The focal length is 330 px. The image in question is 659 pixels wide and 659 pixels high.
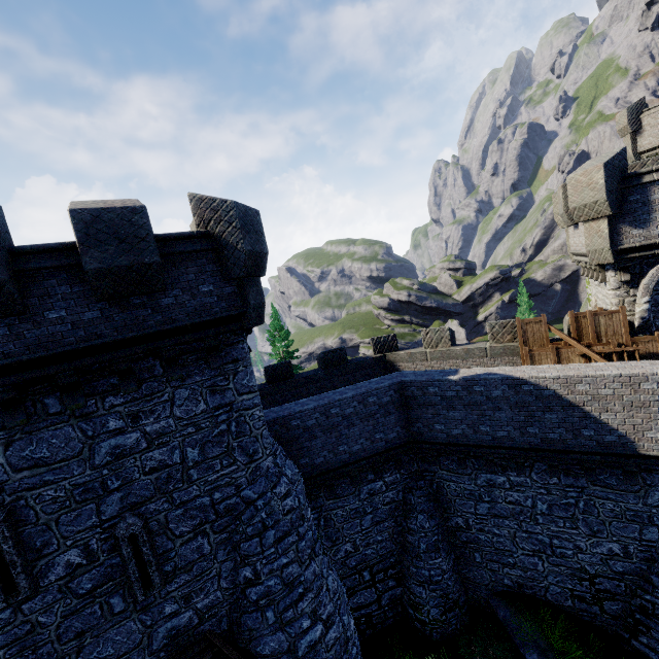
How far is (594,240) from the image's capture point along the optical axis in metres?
12.7

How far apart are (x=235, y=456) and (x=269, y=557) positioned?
118 inches

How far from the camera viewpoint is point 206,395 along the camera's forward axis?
862 cm

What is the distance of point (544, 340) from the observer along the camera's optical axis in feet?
45.0

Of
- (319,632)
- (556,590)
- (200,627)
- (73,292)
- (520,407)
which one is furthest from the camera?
(556,590)

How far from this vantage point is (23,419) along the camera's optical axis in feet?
21.8

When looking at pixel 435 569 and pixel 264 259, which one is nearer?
pixel 264 259

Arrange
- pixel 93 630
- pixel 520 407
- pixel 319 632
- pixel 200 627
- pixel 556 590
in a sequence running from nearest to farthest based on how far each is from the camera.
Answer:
pixel 93 630
pixel 200 627
pixel 319 632
pixel 520 407
pixel 556 590

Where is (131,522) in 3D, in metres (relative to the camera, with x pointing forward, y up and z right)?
(7.70, -4.51, -4.63)

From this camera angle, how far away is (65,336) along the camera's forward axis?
6734 mm

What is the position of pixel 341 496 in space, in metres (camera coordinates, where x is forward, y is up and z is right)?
(13.13, -6.67, 0.47)

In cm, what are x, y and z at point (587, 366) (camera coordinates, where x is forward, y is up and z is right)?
(1054, -117, 825)

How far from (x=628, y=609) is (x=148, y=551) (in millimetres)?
15522

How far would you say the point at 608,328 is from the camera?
41.6 feet

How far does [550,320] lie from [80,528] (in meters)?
80.2

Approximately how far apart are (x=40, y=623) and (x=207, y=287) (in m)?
7.97

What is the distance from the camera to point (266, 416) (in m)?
11.8

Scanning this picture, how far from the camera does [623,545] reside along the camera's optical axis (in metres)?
11.0

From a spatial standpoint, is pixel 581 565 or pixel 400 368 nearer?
pixel 581 565

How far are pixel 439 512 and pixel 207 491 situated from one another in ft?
32.3

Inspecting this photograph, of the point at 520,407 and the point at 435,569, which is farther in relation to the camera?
the point at 435,569

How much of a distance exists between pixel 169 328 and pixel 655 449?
546 inches

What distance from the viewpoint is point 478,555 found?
13.5 m
